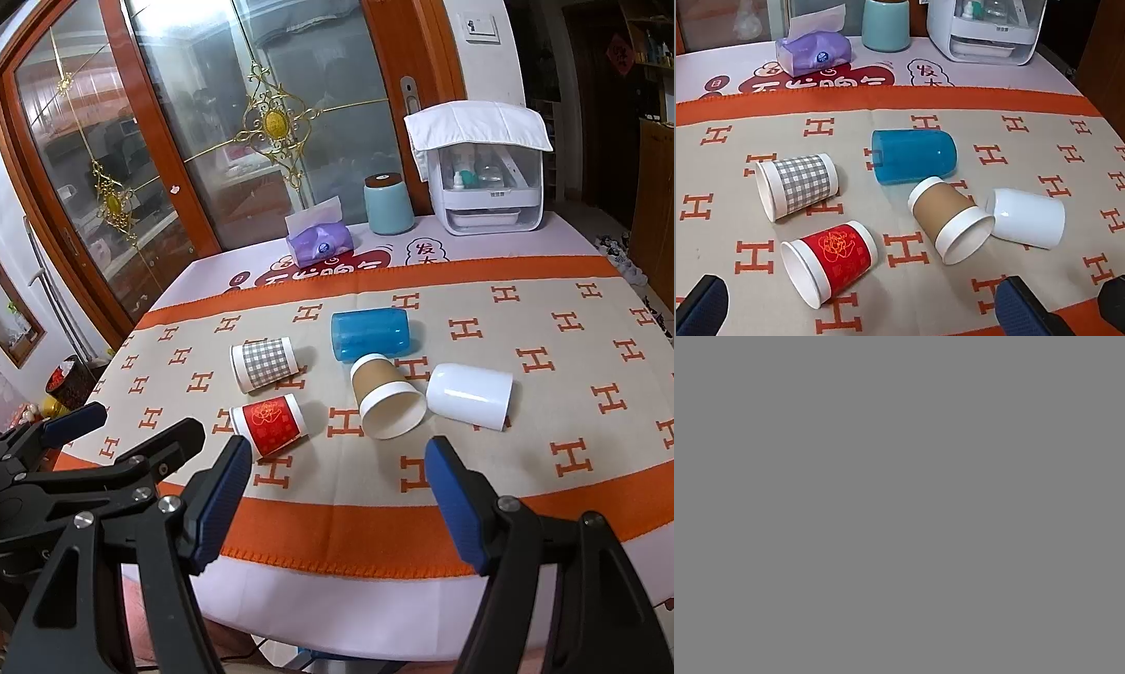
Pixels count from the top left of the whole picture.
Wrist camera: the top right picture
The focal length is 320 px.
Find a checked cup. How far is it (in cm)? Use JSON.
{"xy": [798, 184], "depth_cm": 34.8}
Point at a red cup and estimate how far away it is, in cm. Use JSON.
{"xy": [831, 261], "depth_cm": 28.1}
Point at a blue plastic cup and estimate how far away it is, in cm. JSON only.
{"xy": [914, 154], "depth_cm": 39.0}
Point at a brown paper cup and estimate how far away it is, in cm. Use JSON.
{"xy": [950, 220], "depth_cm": 31.1}
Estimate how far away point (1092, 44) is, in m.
1.64
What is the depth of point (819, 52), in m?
0.59
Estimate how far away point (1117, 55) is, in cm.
143.1
